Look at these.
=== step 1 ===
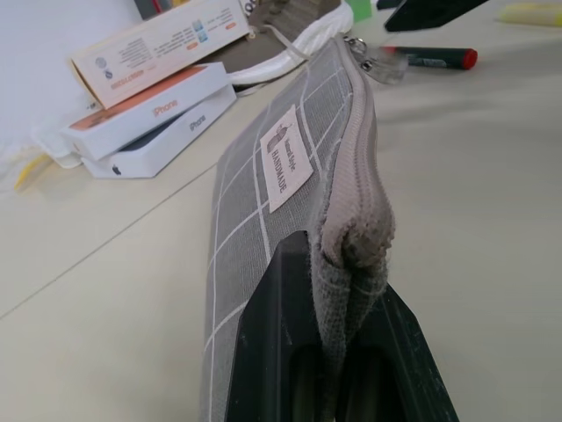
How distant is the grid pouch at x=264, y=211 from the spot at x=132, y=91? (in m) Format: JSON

{"result_m": 0.332}

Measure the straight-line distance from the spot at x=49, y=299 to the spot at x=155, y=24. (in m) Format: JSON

{"result_m": 0.313}

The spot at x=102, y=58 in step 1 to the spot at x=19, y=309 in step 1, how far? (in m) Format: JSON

{"result_m": 0.268}

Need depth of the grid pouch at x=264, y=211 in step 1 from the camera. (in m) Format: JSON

{"result_m": 0.134}

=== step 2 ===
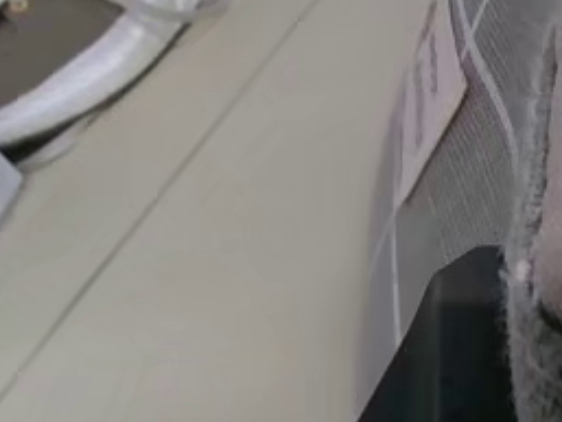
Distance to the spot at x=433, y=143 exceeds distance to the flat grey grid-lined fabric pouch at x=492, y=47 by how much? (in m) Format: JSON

{"result_m": 0.024}

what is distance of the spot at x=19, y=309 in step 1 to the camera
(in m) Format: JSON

{"result_m": 0.226}

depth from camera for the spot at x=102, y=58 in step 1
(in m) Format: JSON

{"result_m": 0.366}

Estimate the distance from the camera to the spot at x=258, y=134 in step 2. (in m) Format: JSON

{"result_m": 0.332}

